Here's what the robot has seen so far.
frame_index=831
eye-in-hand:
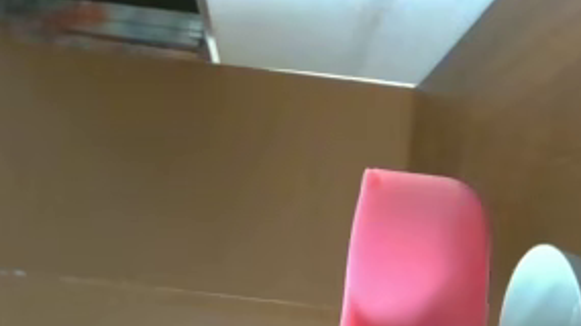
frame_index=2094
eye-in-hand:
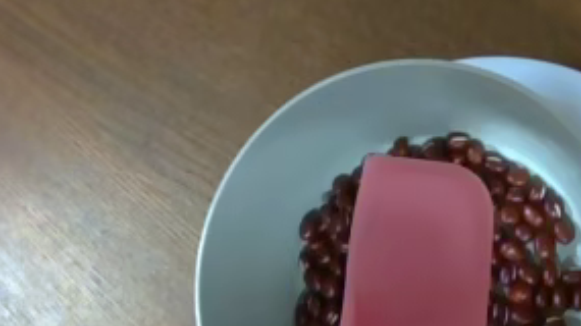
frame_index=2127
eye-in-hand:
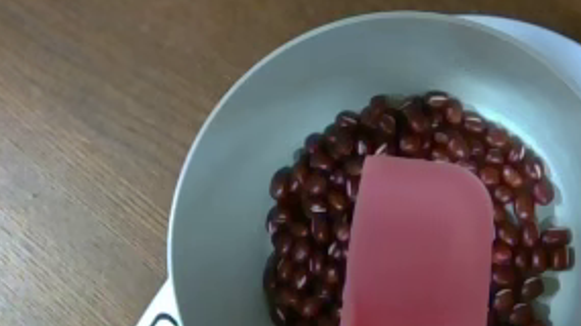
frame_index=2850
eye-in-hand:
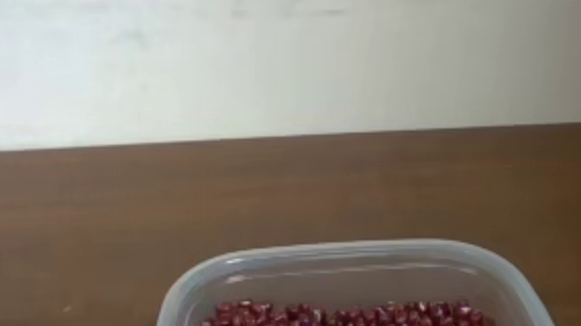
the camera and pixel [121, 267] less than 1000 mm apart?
Yep.
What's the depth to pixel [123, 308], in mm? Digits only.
406
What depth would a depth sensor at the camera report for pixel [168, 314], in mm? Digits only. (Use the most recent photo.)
279
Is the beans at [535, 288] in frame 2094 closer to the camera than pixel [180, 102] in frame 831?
Yep.
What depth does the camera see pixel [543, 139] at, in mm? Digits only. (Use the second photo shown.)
172
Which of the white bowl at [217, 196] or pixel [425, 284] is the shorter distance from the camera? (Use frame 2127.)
pixel [425, 284]
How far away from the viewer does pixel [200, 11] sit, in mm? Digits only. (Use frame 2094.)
319
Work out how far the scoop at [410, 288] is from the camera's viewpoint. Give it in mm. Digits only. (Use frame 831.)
108
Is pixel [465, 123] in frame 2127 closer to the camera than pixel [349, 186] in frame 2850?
Yep.
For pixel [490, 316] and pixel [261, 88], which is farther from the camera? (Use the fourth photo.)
pixel [261, 88]
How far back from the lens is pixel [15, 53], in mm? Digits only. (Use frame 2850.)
599
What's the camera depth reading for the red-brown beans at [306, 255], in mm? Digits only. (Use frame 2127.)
205
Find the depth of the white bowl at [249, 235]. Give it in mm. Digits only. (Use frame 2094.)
204
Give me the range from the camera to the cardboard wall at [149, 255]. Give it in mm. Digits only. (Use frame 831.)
1145
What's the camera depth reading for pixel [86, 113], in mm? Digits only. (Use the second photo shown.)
343
